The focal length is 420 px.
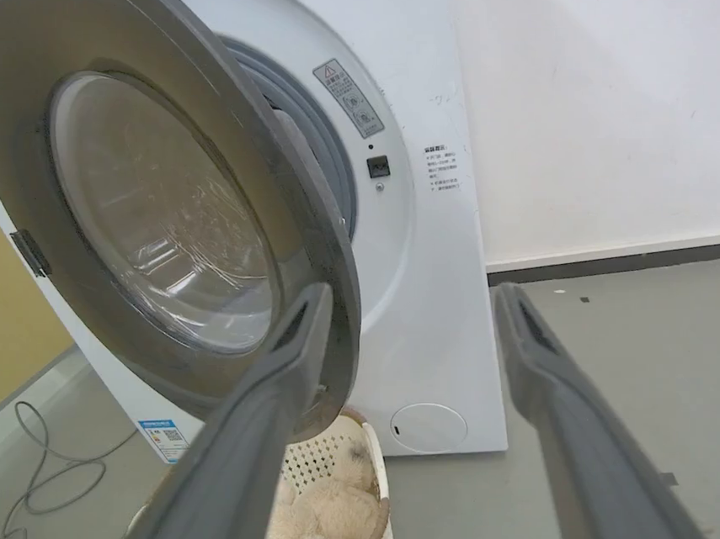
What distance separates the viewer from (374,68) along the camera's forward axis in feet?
1.264

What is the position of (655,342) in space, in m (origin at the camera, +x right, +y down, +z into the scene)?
(0.572, 0.142, 0.732)

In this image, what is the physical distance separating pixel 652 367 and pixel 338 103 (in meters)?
0.704

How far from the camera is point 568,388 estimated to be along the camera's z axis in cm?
7.4

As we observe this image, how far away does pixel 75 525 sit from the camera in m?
0.754

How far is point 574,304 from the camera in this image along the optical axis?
0.898m

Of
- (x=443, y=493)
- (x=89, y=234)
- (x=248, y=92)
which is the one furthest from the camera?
(x=443, y=493)

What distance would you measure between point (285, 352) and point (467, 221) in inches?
14.83

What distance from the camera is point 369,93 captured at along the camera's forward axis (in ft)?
1.344

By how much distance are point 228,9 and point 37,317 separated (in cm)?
109.7

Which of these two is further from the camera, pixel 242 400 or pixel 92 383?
pixel 92 383

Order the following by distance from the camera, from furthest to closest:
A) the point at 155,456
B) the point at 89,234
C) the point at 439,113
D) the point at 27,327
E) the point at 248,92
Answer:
the point at 27,327 → the point at 155,456 → the point at 89,234 → the point at 439,113 → the point at 248,92

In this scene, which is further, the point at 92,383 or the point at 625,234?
the point at 92,383

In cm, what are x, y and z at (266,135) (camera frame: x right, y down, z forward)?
(-5.4, -7.8, 24.7)

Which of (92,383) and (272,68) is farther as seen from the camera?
(92,383)

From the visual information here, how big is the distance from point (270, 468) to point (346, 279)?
8.26 inches

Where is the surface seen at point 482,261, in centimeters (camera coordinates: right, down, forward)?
(14.0, -0.9, 45.7)

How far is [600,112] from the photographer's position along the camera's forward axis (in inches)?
31.45

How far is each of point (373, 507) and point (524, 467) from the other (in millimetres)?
251

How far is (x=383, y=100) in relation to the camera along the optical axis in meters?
0.407

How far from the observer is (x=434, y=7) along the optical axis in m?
0.351

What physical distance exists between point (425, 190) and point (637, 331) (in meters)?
0.636

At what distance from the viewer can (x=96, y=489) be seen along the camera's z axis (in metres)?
0.815
